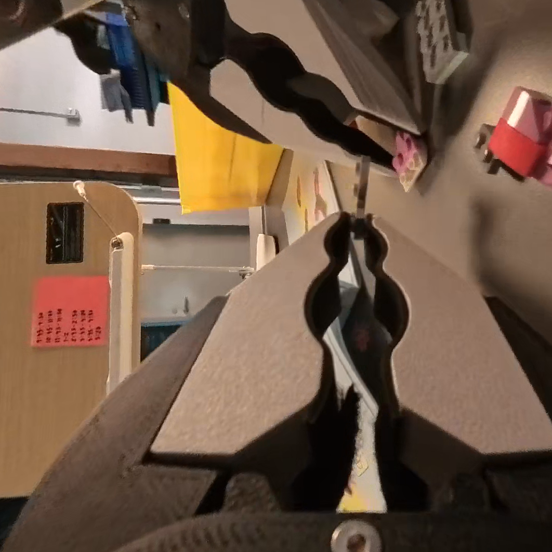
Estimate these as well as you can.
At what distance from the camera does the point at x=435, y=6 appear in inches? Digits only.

5.1

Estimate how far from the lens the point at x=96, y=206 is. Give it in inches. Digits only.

21.0

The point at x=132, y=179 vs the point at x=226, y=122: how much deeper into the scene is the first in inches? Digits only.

112.9

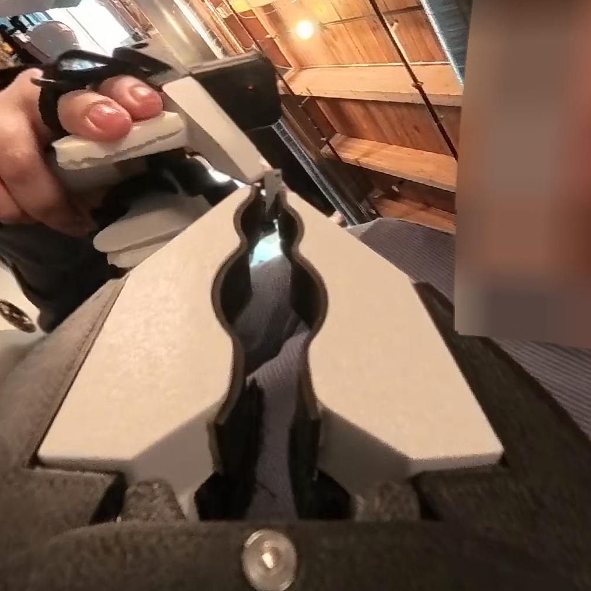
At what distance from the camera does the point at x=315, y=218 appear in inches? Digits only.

4.5

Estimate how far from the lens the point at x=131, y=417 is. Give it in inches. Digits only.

2.8

